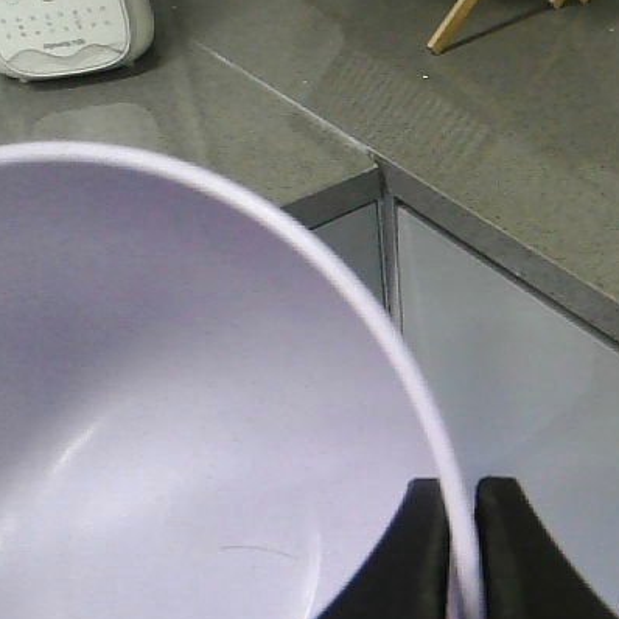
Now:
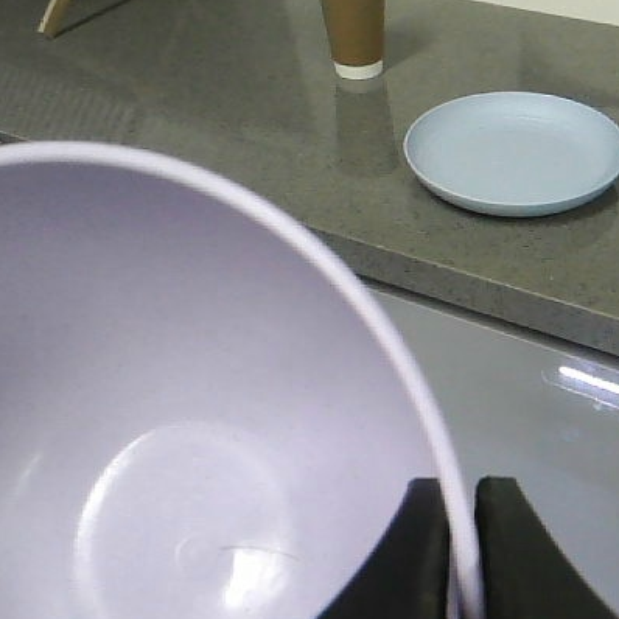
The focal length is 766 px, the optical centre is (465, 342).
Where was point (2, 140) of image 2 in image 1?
[378, 164]
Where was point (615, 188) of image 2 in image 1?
out of view
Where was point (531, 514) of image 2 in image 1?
on the gripper
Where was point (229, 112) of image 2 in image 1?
[612, 177]
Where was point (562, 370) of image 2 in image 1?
out of view
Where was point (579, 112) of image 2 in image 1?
out of view
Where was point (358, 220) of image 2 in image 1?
out of view
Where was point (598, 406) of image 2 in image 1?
out of view
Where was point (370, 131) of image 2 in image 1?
out of view
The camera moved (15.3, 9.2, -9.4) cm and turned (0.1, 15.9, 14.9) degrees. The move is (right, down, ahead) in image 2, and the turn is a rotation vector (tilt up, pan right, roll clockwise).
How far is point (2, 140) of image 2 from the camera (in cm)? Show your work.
In image 1: (378, 164)
Lens distortion: small
Without the rotation = (378, 164) rotated by (-0.1, -15.9, -14.9) degrees = (104, 211)
Shift in x = 104 − 2 = 102 px
Pixels from centre = 104 − 465 = -361 px
Depth = (focal length × move right − pixels from centre × move ahead) / shift = (766 × 15.3 − (-361) × (-9.4)) / 102 = (11719.8 − 3393.4) / 102 = 8326.4 / 102 = 81.6 cm
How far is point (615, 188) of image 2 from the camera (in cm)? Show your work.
In image 1: out of view, so can't triangulate
Depth ≈ 75.8 cm
